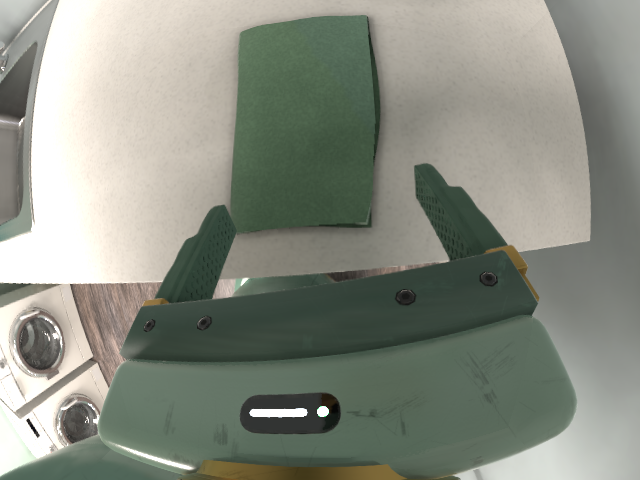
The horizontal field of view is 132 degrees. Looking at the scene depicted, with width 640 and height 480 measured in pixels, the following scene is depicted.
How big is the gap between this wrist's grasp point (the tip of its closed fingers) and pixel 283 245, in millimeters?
104

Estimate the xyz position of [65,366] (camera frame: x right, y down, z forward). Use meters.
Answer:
(-1.748, 0.869, 1.192)

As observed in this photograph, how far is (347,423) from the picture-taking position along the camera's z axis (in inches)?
1.56

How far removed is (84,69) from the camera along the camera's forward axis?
9.38 inches

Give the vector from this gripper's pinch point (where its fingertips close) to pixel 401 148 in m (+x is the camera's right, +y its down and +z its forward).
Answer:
(0.070, -0.055, 0.071)

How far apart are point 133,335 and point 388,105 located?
0.781 ft

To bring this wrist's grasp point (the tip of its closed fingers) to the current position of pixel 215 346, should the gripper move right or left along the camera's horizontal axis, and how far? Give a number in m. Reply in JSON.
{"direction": "left", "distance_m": 0.024}

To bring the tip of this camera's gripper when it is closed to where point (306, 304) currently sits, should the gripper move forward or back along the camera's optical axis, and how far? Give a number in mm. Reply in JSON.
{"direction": "back", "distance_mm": 87}

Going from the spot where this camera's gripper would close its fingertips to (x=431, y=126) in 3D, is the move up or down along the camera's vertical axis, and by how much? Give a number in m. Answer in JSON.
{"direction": "up", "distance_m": 0.076}

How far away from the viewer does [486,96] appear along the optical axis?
20.3 cm

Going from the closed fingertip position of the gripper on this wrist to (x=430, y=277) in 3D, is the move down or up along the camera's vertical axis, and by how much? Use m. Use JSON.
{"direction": "down", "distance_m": 0.032}

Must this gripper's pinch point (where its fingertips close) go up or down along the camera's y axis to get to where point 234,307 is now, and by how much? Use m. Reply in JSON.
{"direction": "down", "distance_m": 0.040}

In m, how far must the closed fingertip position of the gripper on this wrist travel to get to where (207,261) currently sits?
0.068

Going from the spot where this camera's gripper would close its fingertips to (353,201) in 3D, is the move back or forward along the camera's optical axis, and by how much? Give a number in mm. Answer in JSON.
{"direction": "forward", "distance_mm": 71}

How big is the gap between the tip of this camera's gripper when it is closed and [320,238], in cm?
9.3

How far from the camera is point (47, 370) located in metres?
1.008

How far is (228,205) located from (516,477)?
2.778ft

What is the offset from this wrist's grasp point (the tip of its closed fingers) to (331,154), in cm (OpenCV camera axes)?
(1.0, -4.7, 6.9)

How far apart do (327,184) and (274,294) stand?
0.545 ft

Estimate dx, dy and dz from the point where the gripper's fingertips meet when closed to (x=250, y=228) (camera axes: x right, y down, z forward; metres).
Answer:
(-0.058, 0.013, 0.078)
